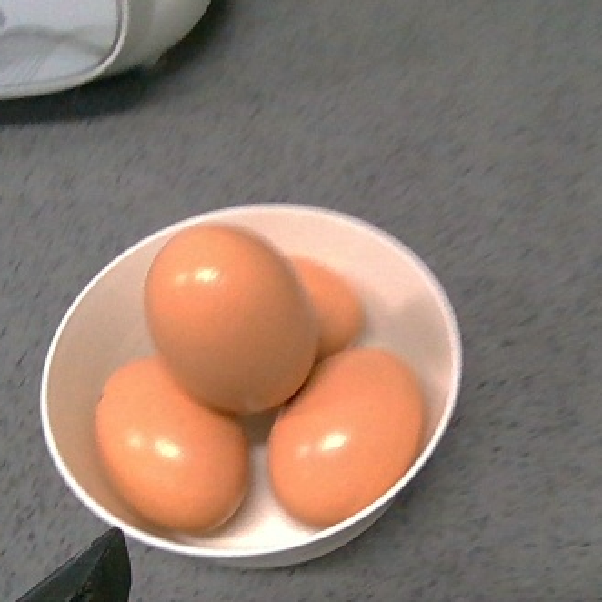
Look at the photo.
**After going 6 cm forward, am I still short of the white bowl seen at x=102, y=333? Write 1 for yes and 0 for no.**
1

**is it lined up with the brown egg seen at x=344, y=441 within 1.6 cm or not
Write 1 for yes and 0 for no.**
0

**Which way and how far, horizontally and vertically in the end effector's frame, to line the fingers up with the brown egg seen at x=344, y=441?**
Left by 1.0 cm; down by 3.8 cm.

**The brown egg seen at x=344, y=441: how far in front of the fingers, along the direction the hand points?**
8.3 cm.

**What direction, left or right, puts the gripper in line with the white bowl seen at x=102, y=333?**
Left.

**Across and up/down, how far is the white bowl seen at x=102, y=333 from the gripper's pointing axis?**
Left by 8.6 cm; down by 2.8 cm.

